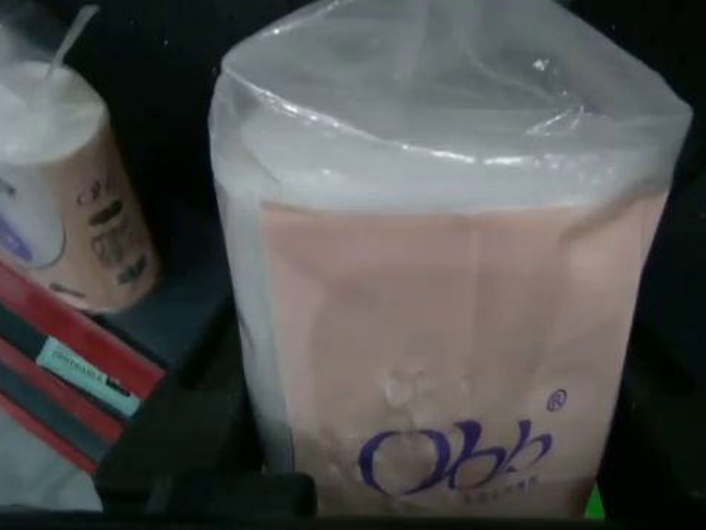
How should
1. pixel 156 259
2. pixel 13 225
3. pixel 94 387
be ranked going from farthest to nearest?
pixel 94 387, pixel 156 259, pixel 13 225

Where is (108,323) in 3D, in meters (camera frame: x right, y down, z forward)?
(-0.203, 0.049, 0.412)

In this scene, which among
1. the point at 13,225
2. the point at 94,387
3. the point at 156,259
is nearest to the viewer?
the point at 13,225

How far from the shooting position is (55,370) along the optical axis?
2.566 feet

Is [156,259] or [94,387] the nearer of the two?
[156,259]

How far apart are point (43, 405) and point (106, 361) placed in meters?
0.892

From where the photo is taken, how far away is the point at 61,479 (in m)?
1.121

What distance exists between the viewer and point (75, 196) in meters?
0.306

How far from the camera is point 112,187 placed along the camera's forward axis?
1.075 feet

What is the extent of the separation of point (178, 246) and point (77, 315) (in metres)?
0.103

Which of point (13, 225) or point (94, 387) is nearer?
point (13, 225)

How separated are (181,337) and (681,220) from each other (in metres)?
0.439

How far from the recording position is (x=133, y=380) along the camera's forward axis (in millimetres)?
404

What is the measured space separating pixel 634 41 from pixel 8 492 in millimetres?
1399

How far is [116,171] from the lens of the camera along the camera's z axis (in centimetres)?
32.5

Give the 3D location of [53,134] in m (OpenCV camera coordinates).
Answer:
(-0.170, -0.074, 0.283)

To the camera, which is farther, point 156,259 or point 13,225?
point 156,259

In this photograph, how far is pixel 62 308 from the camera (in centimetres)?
41.7

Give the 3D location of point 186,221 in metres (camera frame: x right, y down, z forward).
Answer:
(-0.163, -0.042, 0.483)

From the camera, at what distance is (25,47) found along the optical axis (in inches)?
11.92

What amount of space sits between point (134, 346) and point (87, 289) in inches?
2.33

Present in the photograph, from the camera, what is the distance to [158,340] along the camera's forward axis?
0.407 metres
